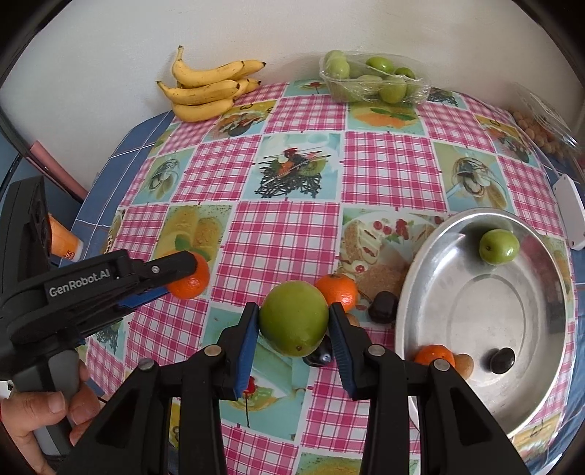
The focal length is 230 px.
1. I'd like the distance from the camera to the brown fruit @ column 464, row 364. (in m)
I'd say 0.128 m.
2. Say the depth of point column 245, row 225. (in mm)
Roughly 254 mm.
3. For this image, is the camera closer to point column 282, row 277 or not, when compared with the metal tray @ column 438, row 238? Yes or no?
No
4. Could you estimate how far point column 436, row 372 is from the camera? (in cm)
Depth: 6.1 cm.
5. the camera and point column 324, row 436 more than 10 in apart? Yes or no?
No
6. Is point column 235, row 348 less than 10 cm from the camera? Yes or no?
Yes
